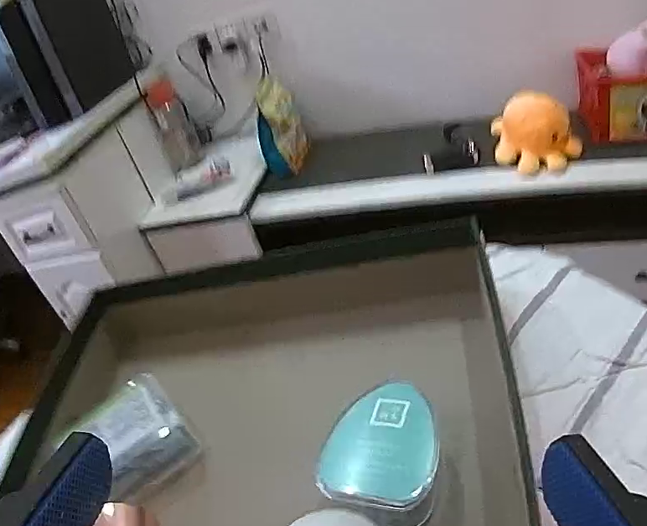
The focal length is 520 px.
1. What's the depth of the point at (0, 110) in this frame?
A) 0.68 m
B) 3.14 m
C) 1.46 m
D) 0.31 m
C) 1.46 m
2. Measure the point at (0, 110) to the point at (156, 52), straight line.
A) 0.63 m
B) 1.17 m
A) 0.63 m
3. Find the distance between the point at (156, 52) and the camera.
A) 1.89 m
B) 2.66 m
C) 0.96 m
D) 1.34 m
D) 1.34 m
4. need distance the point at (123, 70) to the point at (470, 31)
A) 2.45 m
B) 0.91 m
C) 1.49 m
B) 0.91 m
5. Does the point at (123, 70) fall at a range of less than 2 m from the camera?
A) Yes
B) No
A) Yes
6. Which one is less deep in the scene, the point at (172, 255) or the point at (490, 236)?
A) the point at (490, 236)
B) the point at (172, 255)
A) the point at (490, 236)
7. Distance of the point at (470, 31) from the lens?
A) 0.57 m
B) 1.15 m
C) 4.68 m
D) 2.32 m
B) 1.15 m
